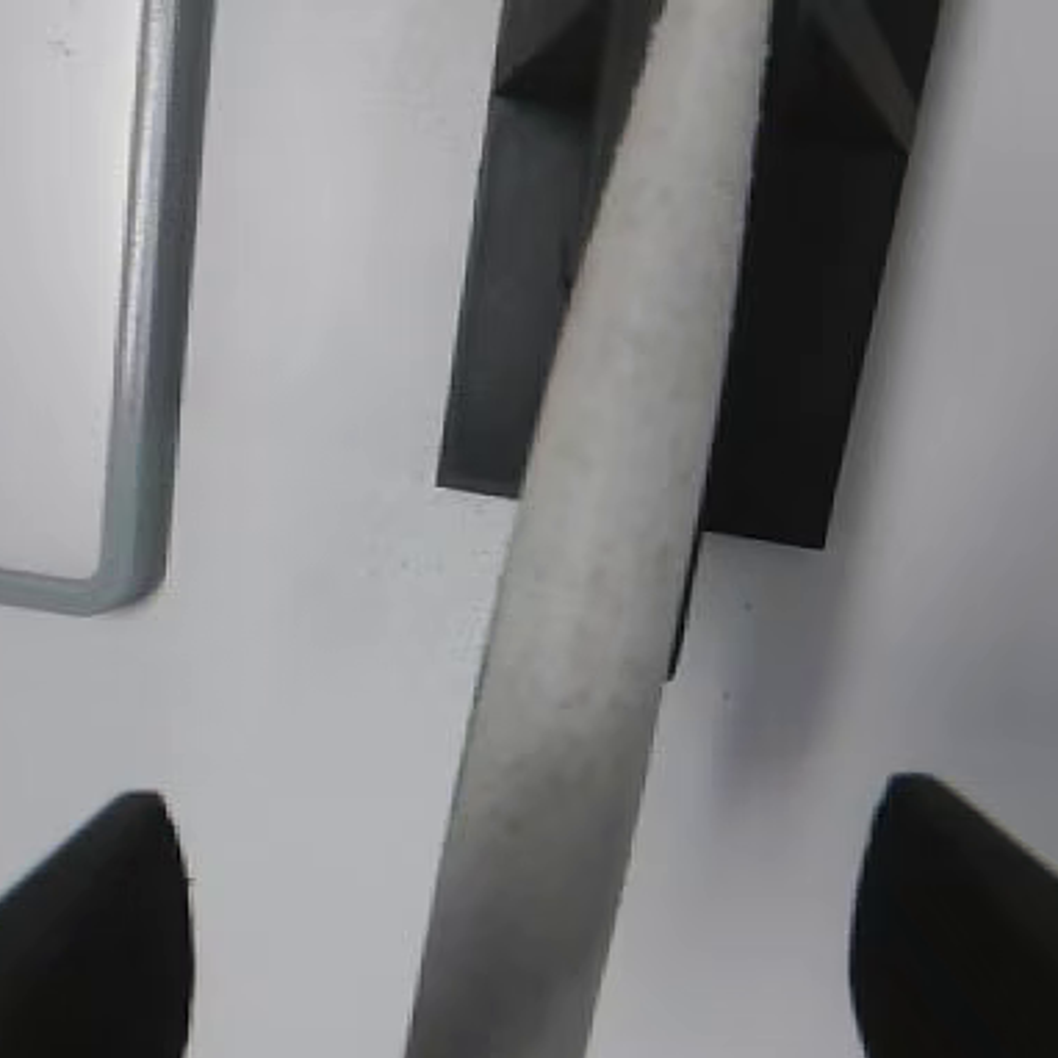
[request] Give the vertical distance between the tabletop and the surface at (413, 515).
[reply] around 0 millimeters
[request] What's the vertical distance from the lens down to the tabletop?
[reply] around 267 millimeters
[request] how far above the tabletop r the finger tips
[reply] around 156 millimeters
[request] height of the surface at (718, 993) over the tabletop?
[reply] around 0 millimeters
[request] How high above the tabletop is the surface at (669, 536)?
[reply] around 142 millimeters
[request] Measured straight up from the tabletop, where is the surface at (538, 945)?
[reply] around 150 millimeters
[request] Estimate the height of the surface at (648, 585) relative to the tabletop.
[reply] around 144 millimeters
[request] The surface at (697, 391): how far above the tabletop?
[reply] around 139 millimeters
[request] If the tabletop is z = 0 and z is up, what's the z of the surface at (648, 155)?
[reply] around 137 millimeters
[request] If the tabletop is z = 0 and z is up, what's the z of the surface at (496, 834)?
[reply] around 149 millimeters
